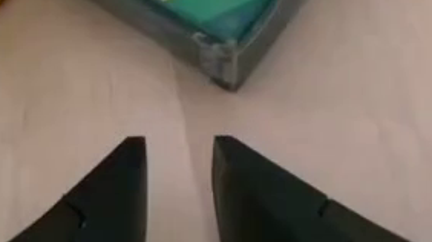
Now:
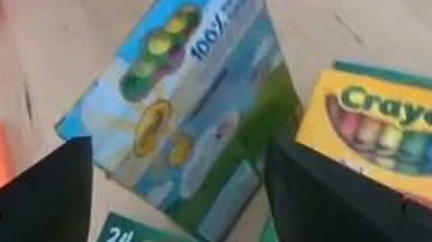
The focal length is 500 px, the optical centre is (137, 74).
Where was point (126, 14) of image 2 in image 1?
out of view
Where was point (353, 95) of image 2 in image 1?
out of view
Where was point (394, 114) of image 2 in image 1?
out of view
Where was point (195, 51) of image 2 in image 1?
out of view
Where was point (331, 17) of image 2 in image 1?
out of view
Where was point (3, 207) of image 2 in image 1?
on the gripper
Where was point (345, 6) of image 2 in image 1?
out of view
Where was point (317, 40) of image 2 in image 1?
out of view
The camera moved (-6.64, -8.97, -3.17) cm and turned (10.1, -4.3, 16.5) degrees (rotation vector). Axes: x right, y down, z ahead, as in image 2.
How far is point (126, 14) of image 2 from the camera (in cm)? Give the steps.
In image 1: out of view, so can't triangulate
Depth by eye ≈ 29.1 cm
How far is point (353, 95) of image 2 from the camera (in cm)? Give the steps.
In image 1: out of view, so can't triangulate
Depth by eye ≈ 19.1 cm
